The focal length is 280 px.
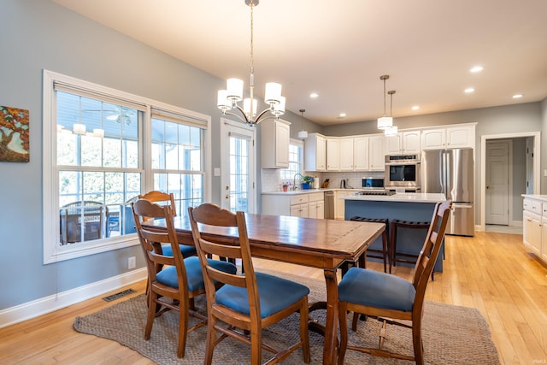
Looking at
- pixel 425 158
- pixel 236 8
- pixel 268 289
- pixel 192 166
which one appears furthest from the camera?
pixel 425 158

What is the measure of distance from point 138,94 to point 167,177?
3.30 ft

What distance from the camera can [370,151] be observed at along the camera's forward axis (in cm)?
661

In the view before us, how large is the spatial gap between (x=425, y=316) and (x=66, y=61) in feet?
12.4

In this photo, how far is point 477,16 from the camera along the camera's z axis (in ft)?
8.47

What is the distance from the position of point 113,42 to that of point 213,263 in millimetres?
2461

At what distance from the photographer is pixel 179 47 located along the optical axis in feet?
10.4

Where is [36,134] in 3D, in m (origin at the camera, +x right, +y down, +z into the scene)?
(-1.97, -0.40, 2.29)

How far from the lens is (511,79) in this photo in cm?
416

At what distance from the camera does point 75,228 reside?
2621 millimetres

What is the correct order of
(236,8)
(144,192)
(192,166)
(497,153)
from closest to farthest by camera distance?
(236,8) < (144,192) < (192,166) < (497,153)

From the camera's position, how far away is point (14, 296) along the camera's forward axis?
2188 millimetres

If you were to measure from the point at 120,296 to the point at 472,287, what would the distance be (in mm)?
3542

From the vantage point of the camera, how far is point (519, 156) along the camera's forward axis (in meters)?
6.59

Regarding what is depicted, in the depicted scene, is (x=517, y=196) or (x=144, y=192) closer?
(x=144, y=192)

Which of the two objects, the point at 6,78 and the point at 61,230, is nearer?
the point at 6,78

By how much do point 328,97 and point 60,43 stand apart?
12.8 feet

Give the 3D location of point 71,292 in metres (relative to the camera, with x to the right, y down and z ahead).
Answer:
(-1.83, 1.00, 2.50)

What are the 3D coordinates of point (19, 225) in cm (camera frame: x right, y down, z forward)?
(-203, 34, 221)

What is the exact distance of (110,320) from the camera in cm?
219

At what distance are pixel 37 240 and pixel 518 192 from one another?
885 centimetres

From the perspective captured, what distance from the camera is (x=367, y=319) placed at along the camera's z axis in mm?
2215

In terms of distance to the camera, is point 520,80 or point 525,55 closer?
point 525,55
